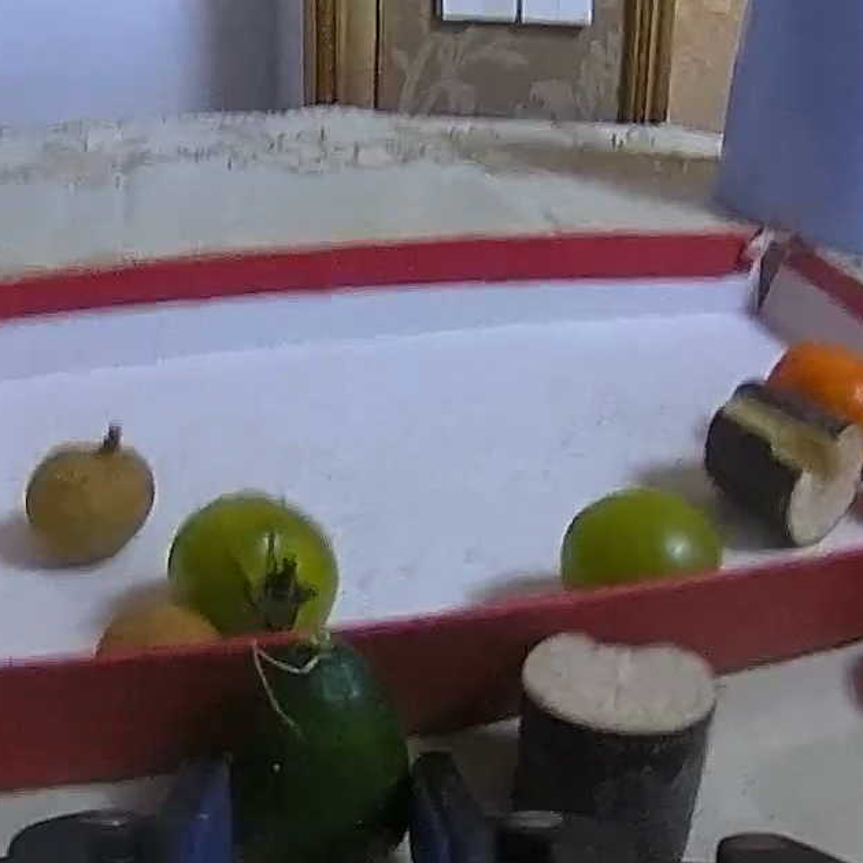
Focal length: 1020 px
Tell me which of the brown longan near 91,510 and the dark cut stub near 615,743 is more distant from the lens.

brown longan

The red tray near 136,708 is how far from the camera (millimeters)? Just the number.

169

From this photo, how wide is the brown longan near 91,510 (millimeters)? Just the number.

31

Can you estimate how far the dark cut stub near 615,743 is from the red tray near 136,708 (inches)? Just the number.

3.1

